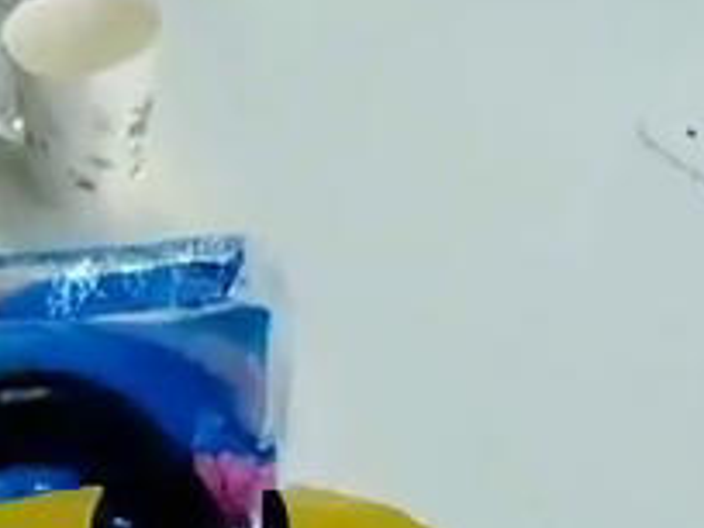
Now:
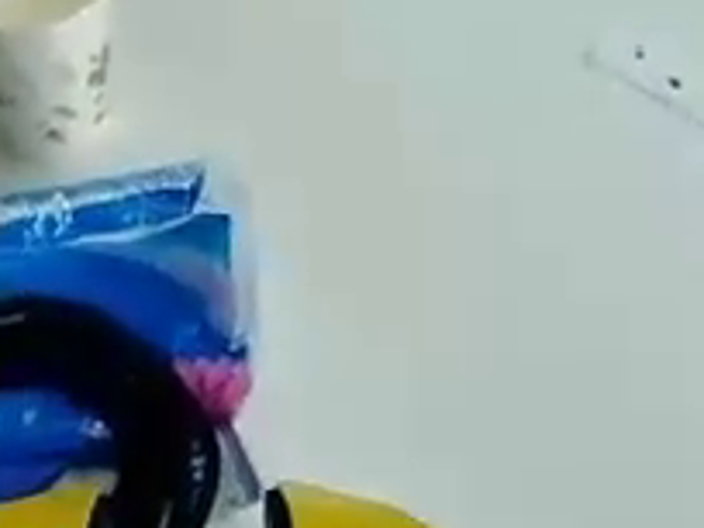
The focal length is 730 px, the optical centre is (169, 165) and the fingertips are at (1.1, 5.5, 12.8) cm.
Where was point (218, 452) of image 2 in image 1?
out of view
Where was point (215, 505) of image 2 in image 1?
out of view
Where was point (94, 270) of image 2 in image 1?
[119, 353]
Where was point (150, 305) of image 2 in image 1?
[174, 393]
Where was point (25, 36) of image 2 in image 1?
[63, 83]
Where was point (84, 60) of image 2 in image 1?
[124, 111]
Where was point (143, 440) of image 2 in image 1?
out of view
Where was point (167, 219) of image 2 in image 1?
[200, 302]
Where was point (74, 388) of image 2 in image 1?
[88, 469]
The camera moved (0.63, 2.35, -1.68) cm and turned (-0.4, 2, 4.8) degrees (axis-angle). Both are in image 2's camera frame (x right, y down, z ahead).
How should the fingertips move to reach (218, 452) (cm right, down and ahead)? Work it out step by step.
Match in image 1: out of view, so can't triangulate
Depth: about 20.3 cm
Right of the camera: about 1.4 cm
Down from the camera: about 8.5 cm
From the fingertips = (right, down, depth) - fingertips = (1.4, 8.5, 20.3) - (1.1, 5.5, 12.8) = (0.3, 3.0, 7.5) cm
Between the fingers? no
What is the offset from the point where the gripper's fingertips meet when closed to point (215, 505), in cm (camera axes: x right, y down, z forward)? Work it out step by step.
Match in image 1: out of view, so can't triangulate
Depth: about 20.0 cm
Right of the camera: about 1.4 cm
Down from the camera: about 10.2 cm
From the fingertips = (right, down, depth) - fingertips = (1.4, 10.2, 20.0) - (1.1, 5.5, 12.8) = (0.3, 4.7, 7.2) cm
Between the fingers? no
